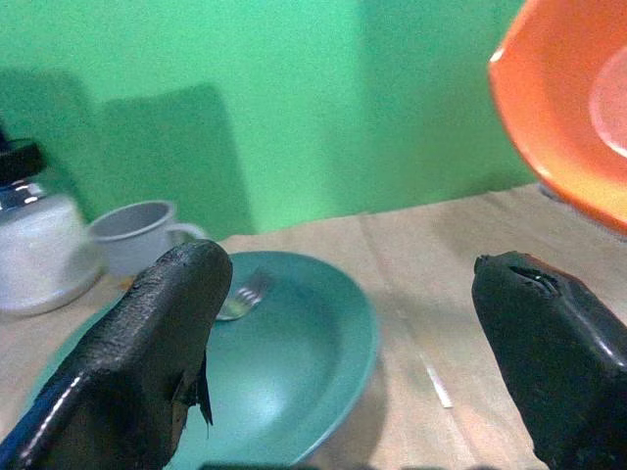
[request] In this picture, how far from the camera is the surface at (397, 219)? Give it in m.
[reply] 0.49 m
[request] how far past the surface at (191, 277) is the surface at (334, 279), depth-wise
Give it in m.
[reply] 0.24 m
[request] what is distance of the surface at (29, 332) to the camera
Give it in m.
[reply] 0.38 m
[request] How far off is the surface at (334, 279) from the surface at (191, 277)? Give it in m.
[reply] 0.25 m
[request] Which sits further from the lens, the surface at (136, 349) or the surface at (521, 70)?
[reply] The surface at (521, 70)
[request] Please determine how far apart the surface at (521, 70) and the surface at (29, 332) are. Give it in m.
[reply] 0.46 m
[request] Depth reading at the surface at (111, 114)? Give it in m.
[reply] 0.42 m
